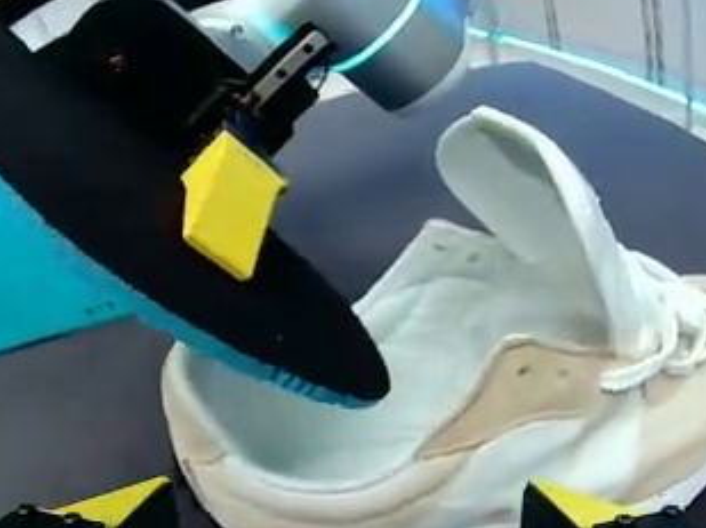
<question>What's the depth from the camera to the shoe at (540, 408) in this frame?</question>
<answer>12.9 cm</answer>
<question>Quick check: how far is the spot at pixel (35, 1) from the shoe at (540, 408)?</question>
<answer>866.5 cm</answer>
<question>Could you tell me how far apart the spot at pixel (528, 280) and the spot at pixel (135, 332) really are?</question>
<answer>33.5 cm</answer>
